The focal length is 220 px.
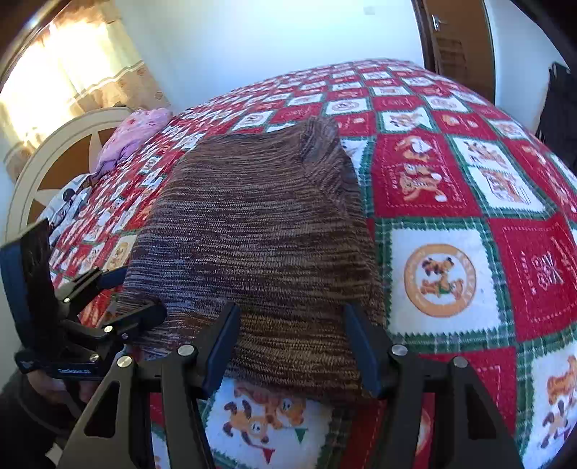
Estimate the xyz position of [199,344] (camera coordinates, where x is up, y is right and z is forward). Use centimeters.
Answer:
(-3.9, -3.7, 7.7)

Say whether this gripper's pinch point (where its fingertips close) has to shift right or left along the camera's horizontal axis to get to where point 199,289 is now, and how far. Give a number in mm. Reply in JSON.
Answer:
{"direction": "left", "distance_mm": 64}

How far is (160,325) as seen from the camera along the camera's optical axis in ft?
0.45

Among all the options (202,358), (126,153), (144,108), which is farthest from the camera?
(144,108)

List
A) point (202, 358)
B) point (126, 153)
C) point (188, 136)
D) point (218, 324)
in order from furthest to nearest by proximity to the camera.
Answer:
point (126, 153) → point (188, 136) → point (218, 324) → point (202, 358)

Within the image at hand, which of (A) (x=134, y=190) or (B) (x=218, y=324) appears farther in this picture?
(A) (x=134, y=190)

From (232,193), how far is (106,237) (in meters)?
0.37

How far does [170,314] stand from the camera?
141mm

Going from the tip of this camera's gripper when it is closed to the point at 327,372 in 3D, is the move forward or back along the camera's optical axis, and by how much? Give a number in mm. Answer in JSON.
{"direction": "back", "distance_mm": 30}

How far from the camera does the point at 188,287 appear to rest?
0.14 metres

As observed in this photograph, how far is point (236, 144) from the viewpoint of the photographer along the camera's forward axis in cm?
23.6

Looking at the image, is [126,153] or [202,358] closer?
[202,358]

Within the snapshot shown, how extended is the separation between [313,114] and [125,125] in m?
1.42

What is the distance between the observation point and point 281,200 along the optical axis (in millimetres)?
159

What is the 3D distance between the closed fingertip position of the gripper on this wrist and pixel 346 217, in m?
0.07

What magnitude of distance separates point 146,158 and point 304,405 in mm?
800

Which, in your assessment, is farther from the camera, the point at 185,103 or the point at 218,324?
the point at 185,103

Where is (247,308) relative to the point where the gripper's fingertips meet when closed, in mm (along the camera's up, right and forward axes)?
(0, -27, 0)

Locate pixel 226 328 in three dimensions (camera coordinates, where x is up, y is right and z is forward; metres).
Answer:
(-0.036, -0.028, 0.091)

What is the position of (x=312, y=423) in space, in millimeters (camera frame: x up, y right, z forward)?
(-91, 11, 88)

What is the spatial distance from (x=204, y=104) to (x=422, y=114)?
1328mm

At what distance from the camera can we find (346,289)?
12.0 centimetres

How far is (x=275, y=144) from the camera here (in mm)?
215

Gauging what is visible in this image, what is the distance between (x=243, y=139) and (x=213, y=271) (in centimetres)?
17.8

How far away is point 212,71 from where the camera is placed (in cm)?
164.0

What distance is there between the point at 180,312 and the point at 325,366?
10.5 centimetres

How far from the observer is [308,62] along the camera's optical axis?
1510 mm
